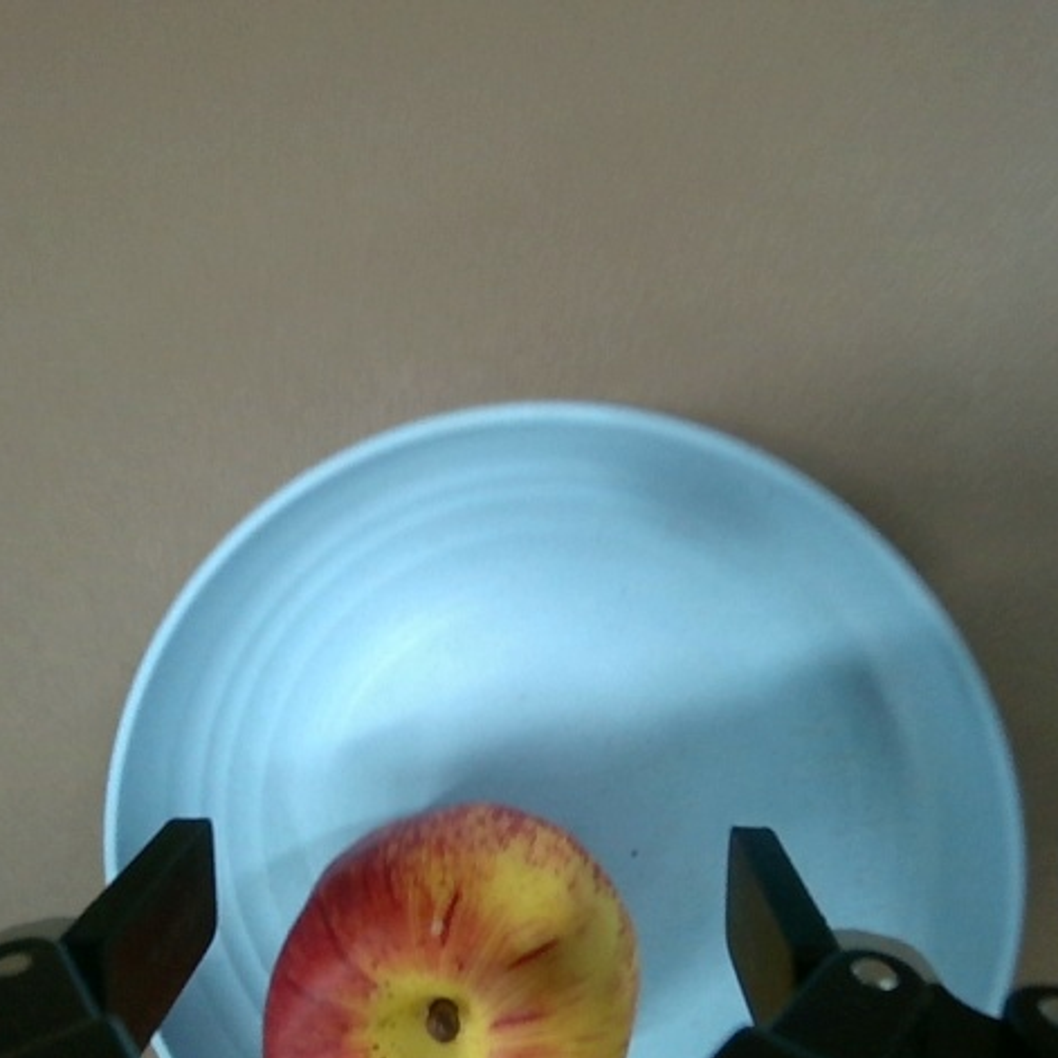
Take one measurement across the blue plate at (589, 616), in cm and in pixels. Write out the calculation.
True size ~ 18.9 cm
Opposite edges: (117, 741), (1005, 741)
Size in pixels = 1005 - 117 = 888 px
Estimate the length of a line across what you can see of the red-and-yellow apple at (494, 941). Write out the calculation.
True size ~ 6.6 cm
Opposite edges: (286, 941), (634, 941)
Size in pixels = 634 - 286 = 348 px
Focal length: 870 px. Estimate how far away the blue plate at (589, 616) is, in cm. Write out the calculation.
Depth = focal length * true size / size in pixels = 870 * 18.9 / 888 = 18.5 cm
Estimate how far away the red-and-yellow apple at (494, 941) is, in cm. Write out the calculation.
Depth = focal length * true size / size in pixels = 870 * 6.6 / 348 = 16.5 cm
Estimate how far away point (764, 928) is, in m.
0.127
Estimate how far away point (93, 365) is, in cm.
21.8
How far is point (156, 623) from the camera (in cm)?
21.9
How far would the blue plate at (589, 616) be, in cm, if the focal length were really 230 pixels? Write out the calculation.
Depth = focal length * true size / size in pixels = 230 * 18.9 / 888 = 4.9 cm
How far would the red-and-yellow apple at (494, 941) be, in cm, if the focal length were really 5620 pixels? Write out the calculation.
Depth = focal length * true size / size in pixels = 5620 * 6.6 / 348 = 106.6 cm
